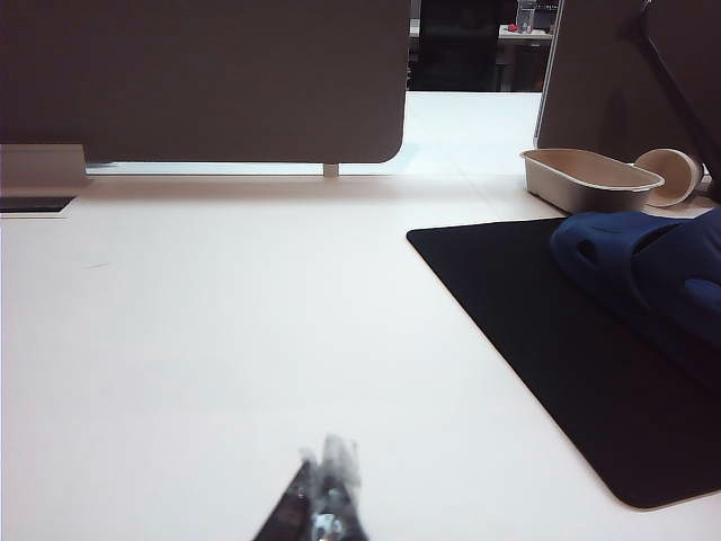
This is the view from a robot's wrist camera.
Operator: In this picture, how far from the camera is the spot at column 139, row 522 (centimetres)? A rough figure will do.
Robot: Depth: 26 cm.
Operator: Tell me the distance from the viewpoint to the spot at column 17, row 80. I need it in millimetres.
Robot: The camera is 642 mm from the spot at column 17, row 80.
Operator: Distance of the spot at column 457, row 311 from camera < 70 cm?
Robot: yes
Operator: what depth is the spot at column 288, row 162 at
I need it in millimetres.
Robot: Looks like 730 mm.
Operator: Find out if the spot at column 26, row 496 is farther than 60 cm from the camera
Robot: no
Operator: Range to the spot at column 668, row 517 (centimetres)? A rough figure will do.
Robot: The spot at column 668, row 517 sits about 27 cm away.
